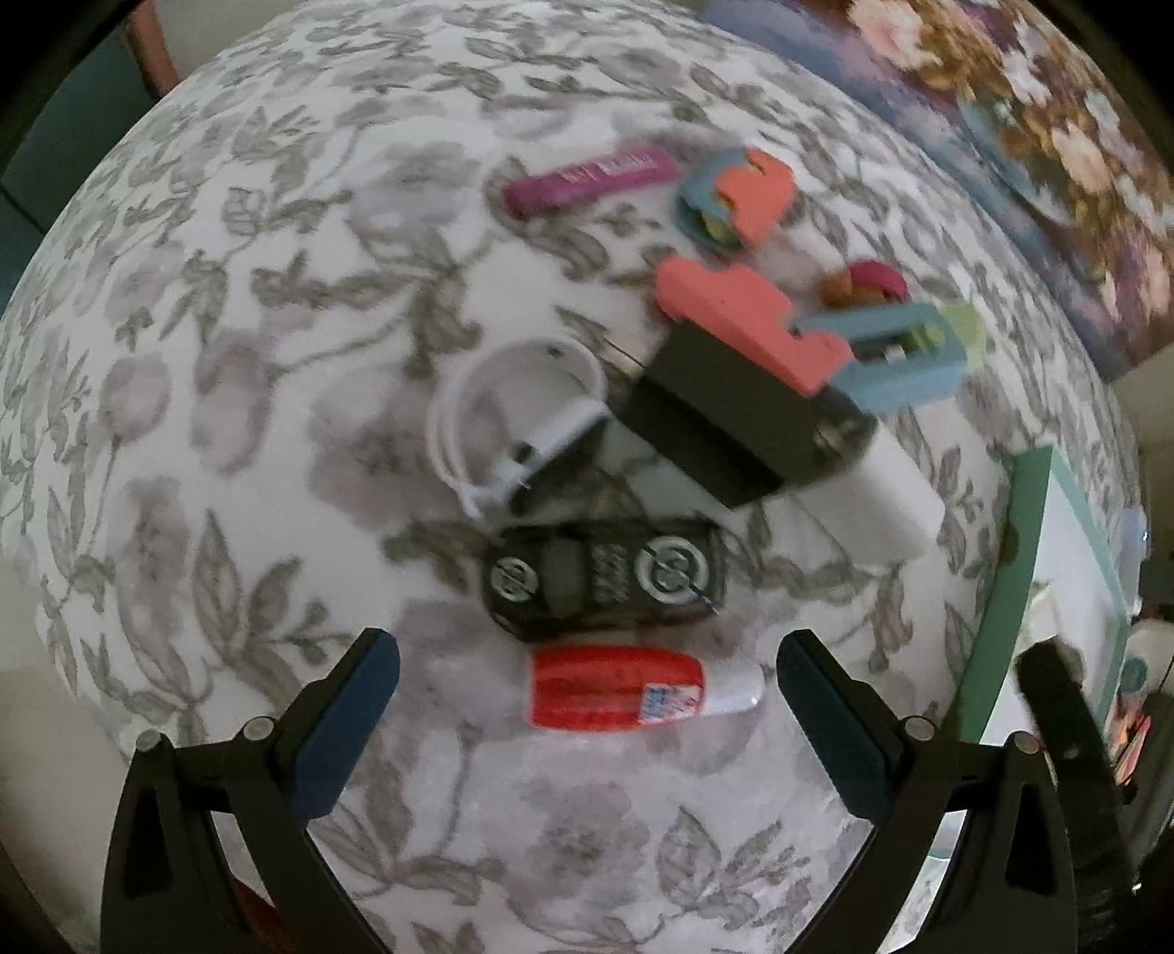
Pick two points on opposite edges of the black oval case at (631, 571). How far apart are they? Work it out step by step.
True span: about 7.1 cm
Edge pixels: (480, 588), (728, 561)
Apparent span = sqrt((728 - 480)^2 + (588 - 561)^2) = 249 px
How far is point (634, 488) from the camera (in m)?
0.147
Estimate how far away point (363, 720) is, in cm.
8.3
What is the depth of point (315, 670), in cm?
12.5
